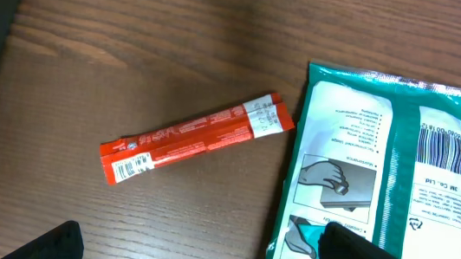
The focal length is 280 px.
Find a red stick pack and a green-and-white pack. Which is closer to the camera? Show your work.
Red stick pack: at (133, 154), depth ~ 22.9 cm
Green-and-white pack: at (380, 175), depth ~ 19.9 cm
Depths: 19.9 < 22.9
Closer to the camera: green-and-white pack
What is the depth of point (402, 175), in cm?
19.7
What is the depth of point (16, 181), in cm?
23.0
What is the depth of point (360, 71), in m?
0.237
